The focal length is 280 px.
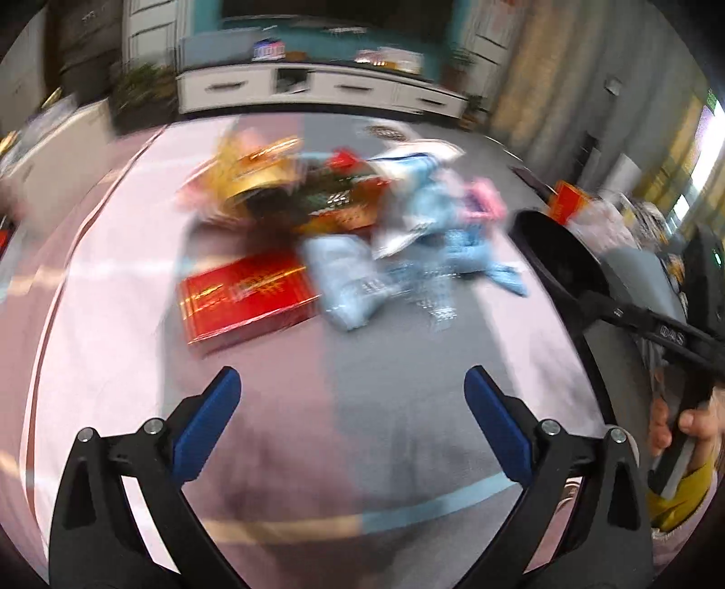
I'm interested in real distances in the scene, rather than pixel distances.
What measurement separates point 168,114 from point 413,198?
1.72 m

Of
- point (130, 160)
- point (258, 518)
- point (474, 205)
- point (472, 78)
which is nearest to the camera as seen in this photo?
point (258, 518)

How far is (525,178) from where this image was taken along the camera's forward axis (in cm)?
168.7

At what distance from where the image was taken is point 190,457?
0.06 meters

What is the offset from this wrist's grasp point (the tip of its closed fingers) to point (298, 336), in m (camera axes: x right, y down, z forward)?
(-0.039, 0.000, 0.075)

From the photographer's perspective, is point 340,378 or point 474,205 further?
point 474,205

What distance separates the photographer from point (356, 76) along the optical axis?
1450 millimetres

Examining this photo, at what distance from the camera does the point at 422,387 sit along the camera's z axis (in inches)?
7.77

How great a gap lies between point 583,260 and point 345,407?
0.49 m

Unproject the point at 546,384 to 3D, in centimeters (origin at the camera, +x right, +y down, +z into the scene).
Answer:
(19.2, 9.2, 21.2)

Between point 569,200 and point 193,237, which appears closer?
point 193,237

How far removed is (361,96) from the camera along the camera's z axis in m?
1.58

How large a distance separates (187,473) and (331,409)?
0.415 feet

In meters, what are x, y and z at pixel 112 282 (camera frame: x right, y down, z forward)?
(-0.231, -0.008, 0.195)

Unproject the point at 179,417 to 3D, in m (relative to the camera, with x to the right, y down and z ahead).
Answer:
(-0.055, 0.041, 0.070)

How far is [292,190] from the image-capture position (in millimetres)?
181

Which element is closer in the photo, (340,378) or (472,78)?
(340,378)

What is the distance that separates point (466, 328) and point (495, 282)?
84 millimetres

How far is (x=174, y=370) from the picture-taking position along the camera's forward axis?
16.7 cm

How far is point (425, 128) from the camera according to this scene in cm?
183.9

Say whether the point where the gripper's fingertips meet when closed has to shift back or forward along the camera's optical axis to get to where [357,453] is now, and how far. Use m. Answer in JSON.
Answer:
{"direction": "forward", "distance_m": 0.030}

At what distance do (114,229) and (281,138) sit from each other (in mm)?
296

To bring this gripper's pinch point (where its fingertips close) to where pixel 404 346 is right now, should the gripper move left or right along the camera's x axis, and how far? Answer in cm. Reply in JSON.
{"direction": "right", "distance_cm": 4.3}

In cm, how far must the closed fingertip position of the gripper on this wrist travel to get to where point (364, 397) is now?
6.9

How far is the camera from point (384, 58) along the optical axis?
61.36 inches

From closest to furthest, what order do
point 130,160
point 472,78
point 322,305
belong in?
point 322,305, point 130,160, point 472,78

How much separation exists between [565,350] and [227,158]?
14.87 inches
